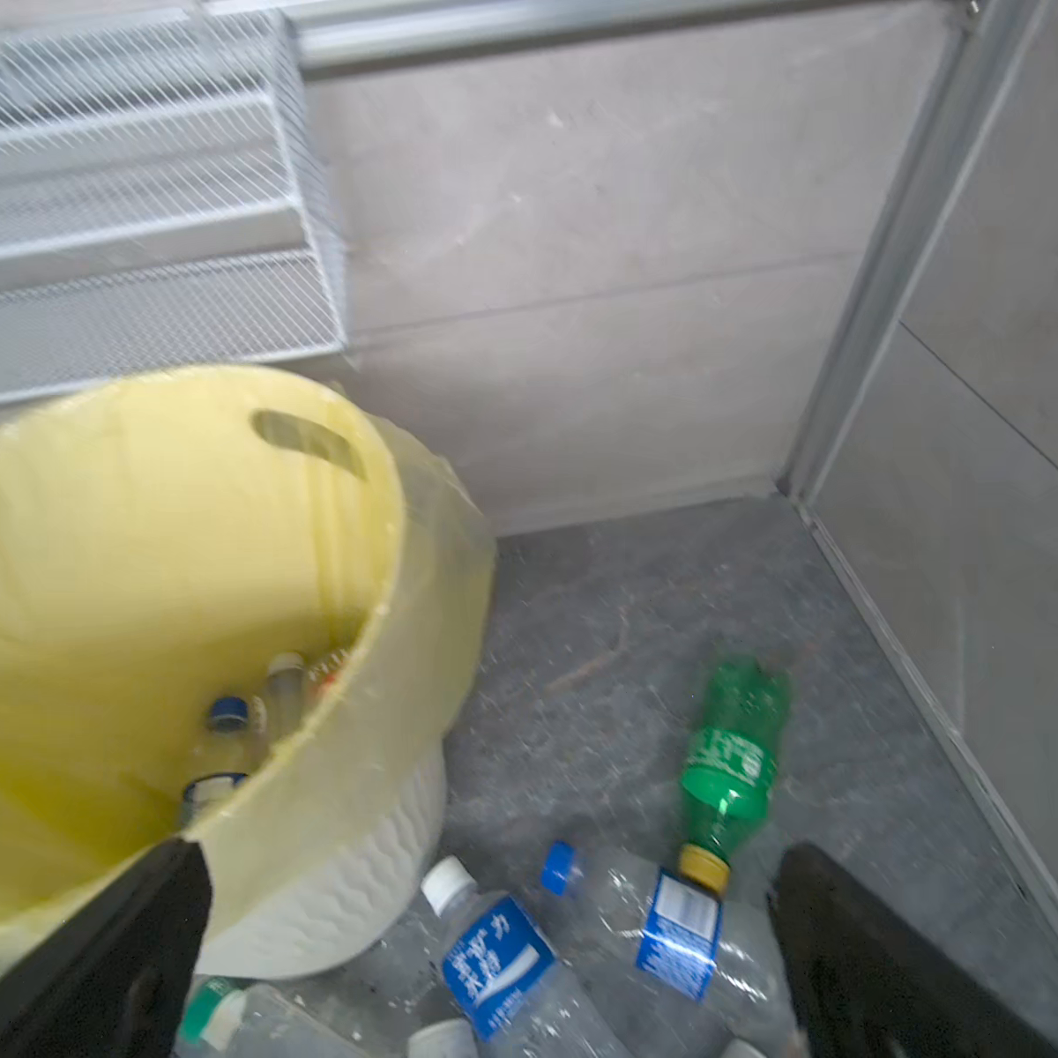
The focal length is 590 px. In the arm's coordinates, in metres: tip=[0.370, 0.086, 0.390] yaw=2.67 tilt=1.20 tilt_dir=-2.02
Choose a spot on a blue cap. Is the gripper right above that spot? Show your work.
Blue cap: at (558, 865)
Going straight down, the gripper lands at: (525, 1035)
Offset right in the image: about 0.026 m
Offset up in the image: about 0.085 m
Image right, in the arm's axes = (cos(yaw), sin(yaw)) = (cos(2.67), sin(2.67)) = (-0.891, 0.454)
Image up, in the arm's axes = (-sin(yaw), cos(yaw)) = (-0.454, -0.891)
Move = offset right * image right + offset up * image up = 0.026 * (-0.891, 0.454) + 0.085 * (-0.454, -0.891) = (-0.062, -0.064) m
Goal = tip + move = (0.370, 0.086) + (-0.062, -0.064) = (0.308, 0.022) m
Distance to move = sqrt((-0.062)^2 + (-0.064)^2) = 0.089 m
Lined up (within 0.02 m)? 0.089 >= 0.02, so no
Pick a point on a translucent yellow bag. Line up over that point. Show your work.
Translucent yellow bag: at (194, 523)
Going straight down, the gripper lands at: (525, 1035)
Offset right in the image: about -0.207 m
Offset up in the image: about 0.249 m
Image right, in the arm's axes = (cos(yaw), sin(yaw)) = (cos(2.67), sin(2.67)) = (-0.891, 0.454)
Image up, in the arm's axes = (-sin(yaw), cos(yaw)) = (-0.454, -0.891)
Move = offset right * image right + offset up * image up = -0.207 * (-0.891, 0.454) + 0.249 * (-0.454, -0.891) = (0.071, -0.316) m
Goal = tip + move = (0.370, 0.086) + (0.071, -0.316) = (0.441, -0.230) m
Distance to move = sqrt(0.071^2 + (-0.316)^2) = 0.324 m
Lined up before the move (within 0.02 m)? 0.324 >= 0.02, so no
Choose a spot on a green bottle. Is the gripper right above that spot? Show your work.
Green bottle: at (747, 699)
Going straight down, the gripper lands at: (525, 1035)
Offset right in the image: about 0.176 m
Offset up in the image: about 0.181 m
Image right, in the arm's axes = (cos(yaw), sin(yaw)) = (cos(2.67), sin(2.67)) = (-0.891, 0.454)
Image up, in the arm's axes = (-sin(yaw), cos(yaw)) = (-0.454, -0.891)
Move = offset right * image right + offset up * image up = 0.176 * (-0.891, 0.454) + 0.181 * (-0.454, -0.891) = (-0.239, -0.081) m
Goal = tip + move = (0.370, 0.086) + (-0.239, -0.081) = (0.131, 0.005) m
Distance to move = sqrt((-0.239)^2 + (-0.081)^2) = 0.252 m
Lined up (within 0.02 m)? 0.252 >= 0.02, so no
